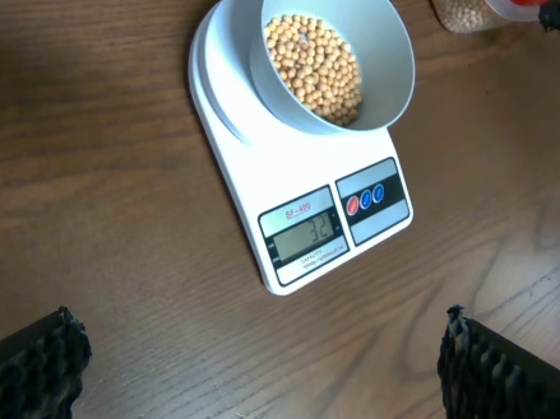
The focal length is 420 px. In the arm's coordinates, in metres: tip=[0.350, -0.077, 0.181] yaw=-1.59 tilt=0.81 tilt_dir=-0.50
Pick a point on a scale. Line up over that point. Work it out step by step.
Scale: at (316, 185)
Going straight down, the gripper lands at: (133, 311)
Gap right in the picture: about 0.122 m
Gap up in the picture: about 0.092 m
Picture right, in the arm's axes = (cos(yaw), sin(yaw)) = (cos(-1.59), sin(-1.59)) = (-0.019, -1.000)
Picture up, in the arm's axes = (-sin(yaw), cos(yaw)) = (1.000, -0.019)
Move = gap right * picture right + gap up * picture up = 0.122 * (-0.019, -1.000) + 0.092 * (1.000, -0.019) = (0.090, -0.124) m
New position = tip + move = (0.350, -0.077) + (0.090, -0.124) = (0.440, -0.201) m
Distance to move = sqrt(0.090^2 + (-0.124)^2) = 0.153 m
Lined up to begin with (within 0.02 m)? 0.153 >= 0.02, so no
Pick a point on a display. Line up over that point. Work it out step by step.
Display: at (310, 232)
Going straight down, the gripper lands at: (133, 311)
Gap right in the picture: about 0.120 m
Gap up in the picture: about 0.057 m
Picture right, in the arm's axes = (cos(yaw), sin(yaw)) = (cos(-1.59), sin(-1.59)) = (-0.019, -1.000)
Picture up, in the arm's axes = (-sin(yaw), cos(yaw)) = (1.000, -0.019)
Move = gap right * picture right + gap up * picture up = 0.120 * (-0.019, -1.000) + 0.057 * (1.000, -0.019) = (0.055, -0.121) m
New position = tip + move = (0.350, -0.077) + (0.055, -0.121) = (0.405, -0.198) m
Distance to move = sqrt(0.055^2 + (-0.121)^2) = 0.133 m
Lined up to begin with (within 0.02 m)? 0.133 >= 0.02, so no
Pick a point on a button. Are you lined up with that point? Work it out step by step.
Button: at (379, 191)
Going straight down, the gripper lands at: (133, 311)
Gap right in the picture: about 0.185 m
Gap up in the picture: about 0.096 m
Picture right, in the arm's axes = (cos(yaw), sin(yaw)) = (cos(-1.59), sin(-1.59)) = (-0.019, -1.000)
Picture up, in the arm's axes = (-sin(yaw), cos(yaw)) = (1.000, -0.019)
Move = gap right * picture right + gap up * picture up = 0.185 * (-0.019, -1.000) + 0.096 * (1.000, -0.019) = (0.092, -0.187) m
New position = tip + move = (0.350, -0.077) + (0.092, -0.187) = (0.442, -0.264) m
Distance to move = sqrt(0.092^2 + (-0.187)^2) = 0.208 m
Lined up (within 0.02 m)? 0.208 >= 0.02, so no
